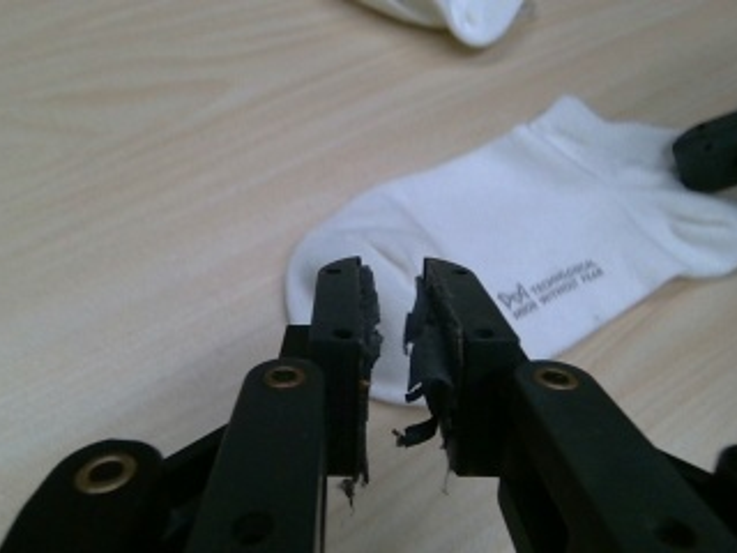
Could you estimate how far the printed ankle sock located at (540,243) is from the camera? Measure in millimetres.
181

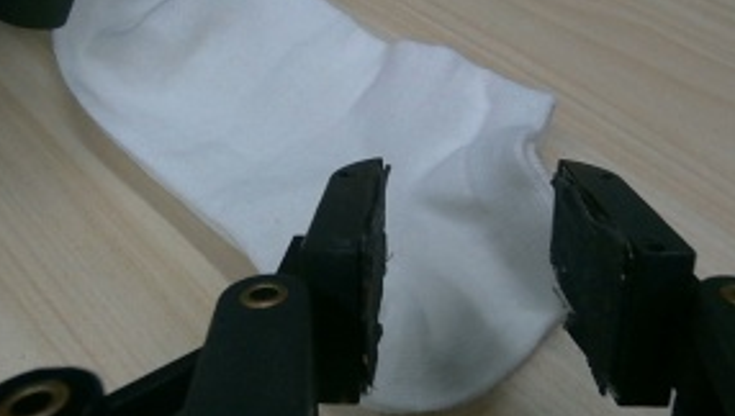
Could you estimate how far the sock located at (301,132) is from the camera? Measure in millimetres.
164

